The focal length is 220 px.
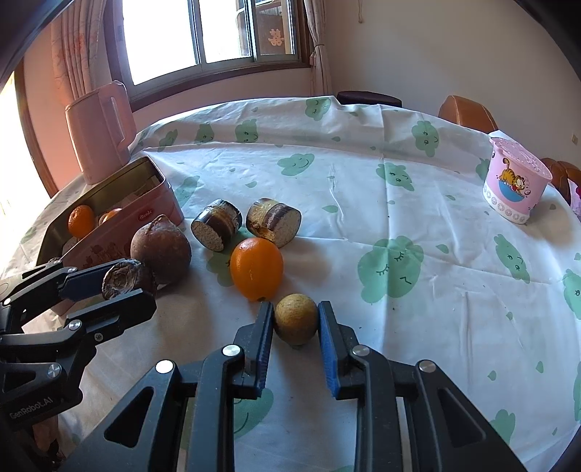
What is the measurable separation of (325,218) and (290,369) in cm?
12.4

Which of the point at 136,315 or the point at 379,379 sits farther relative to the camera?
the point at 136,315

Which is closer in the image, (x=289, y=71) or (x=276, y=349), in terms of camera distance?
(x=276, y=349)

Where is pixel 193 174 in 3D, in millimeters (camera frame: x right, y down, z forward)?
(-137, -104, 273)

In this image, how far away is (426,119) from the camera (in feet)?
0.86

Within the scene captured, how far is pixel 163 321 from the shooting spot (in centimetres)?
13.3

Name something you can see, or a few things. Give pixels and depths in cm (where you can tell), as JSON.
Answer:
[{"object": "orange", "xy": [256, 268], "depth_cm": 13.0}, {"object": "tin", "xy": [120, 233], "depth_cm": 16.1}, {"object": "pink jug", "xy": [100, 133]}, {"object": "pink cartoon cup", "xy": [515, 184]}, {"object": "small tan round fruit", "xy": [296, 318], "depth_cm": 10.6}]

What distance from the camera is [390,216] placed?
7.35 inches

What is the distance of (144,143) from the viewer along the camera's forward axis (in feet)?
1.28

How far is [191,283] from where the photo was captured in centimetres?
15.5

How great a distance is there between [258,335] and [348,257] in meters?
0.10

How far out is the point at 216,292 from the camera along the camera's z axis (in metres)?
0.15

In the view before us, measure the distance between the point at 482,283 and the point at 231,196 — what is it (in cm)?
25.6

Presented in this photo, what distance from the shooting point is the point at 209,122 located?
34.6 centimetres

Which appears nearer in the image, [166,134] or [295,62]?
[166,134]

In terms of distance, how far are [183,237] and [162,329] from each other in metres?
0.07

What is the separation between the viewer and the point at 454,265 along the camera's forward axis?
14.8 cm

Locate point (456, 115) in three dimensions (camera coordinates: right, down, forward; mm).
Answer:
(866, -716, 778)
